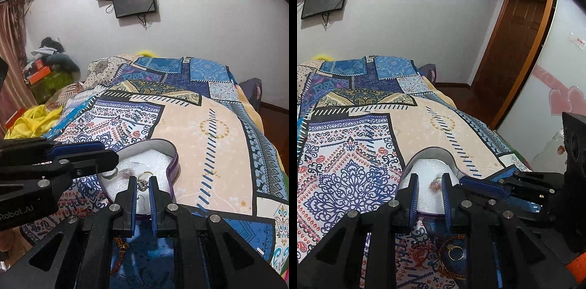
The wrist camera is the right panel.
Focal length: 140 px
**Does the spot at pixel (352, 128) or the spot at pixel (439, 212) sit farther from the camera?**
The spot at pixel (352, 128).

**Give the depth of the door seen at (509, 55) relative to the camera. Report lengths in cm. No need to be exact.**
About 135 cm.

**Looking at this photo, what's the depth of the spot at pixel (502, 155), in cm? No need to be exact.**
About 26 cm.

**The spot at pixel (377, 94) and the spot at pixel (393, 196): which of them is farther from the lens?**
The spot at pixel (377, 94).

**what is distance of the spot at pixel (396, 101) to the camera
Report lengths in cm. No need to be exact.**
About 29 cm.

